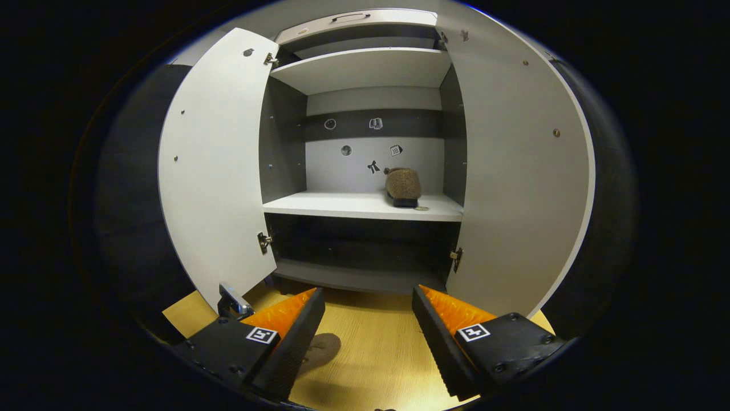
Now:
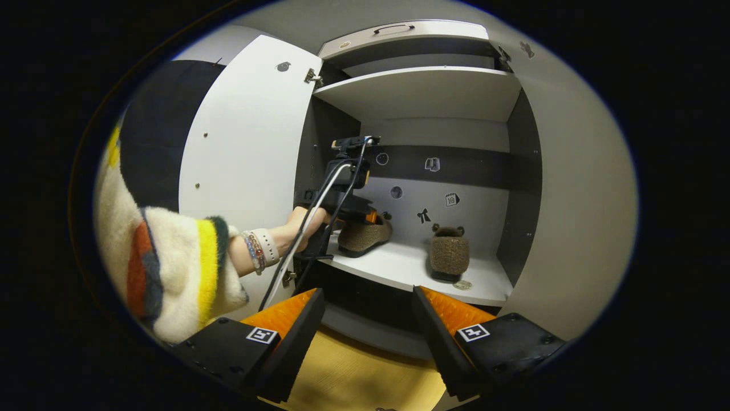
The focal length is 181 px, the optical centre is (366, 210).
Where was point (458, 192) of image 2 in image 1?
[400, 144]
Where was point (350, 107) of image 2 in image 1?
[300, 83]
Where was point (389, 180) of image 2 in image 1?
[338, 140]
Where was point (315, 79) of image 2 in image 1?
[272, 61]
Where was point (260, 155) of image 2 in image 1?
[231, 127]
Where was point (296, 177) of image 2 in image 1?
[259, 144]
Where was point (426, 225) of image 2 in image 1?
[377, 174]
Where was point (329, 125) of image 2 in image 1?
[282, 99]
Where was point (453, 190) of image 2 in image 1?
[396, 143]
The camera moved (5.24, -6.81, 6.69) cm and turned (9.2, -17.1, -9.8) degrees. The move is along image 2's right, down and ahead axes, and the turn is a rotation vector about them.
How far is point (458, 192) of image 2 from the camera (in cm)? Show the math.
In image 1: (400, 144)
Lens distortion: too large to triangulate
Depth ≈ 47.3 cm
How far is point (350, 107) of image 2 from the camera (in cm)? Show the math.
In image 1: (300, 83)
Lens distortion: too large to triangulate
Depth ≈ 48.2 cm
